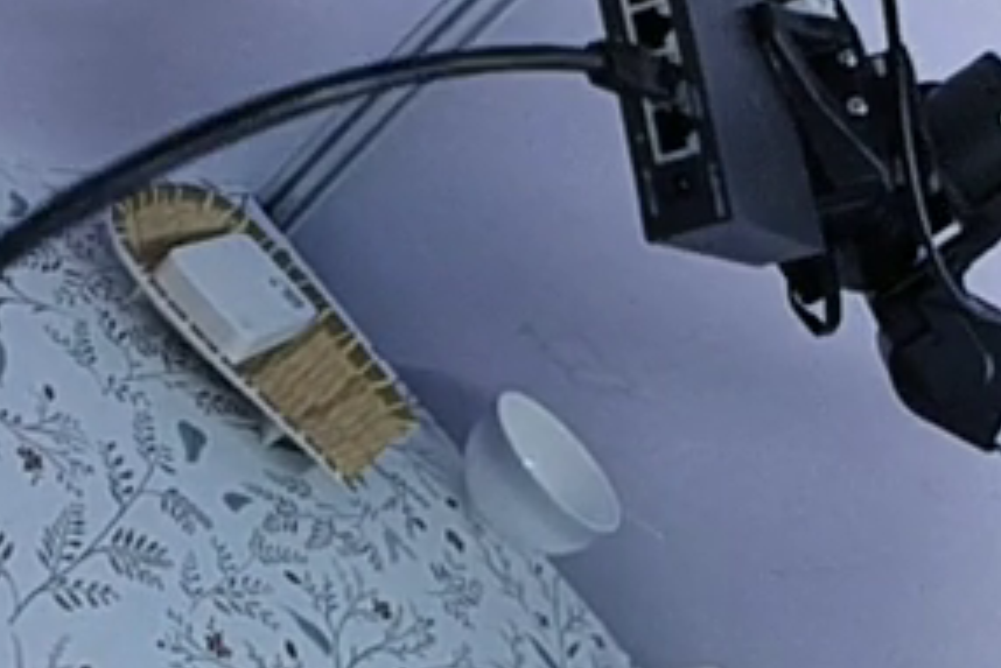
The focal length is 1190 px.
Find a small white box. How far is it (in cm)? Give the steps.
Pixel: (229, 288)
Edges: (192, 247), (280, 346)
Span in the image = sqrt((280 - 192)^2 + (346 - 247)^2) = 132 px
Actual span: about 7.5 cm
Distance = focal length * actual span / span in the image = 1190 * 7.5 / 132 = 67.6 cm
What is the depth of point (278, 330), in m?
0.660
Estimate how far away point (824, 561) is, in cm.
85.2
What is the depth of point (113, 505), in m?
0.507
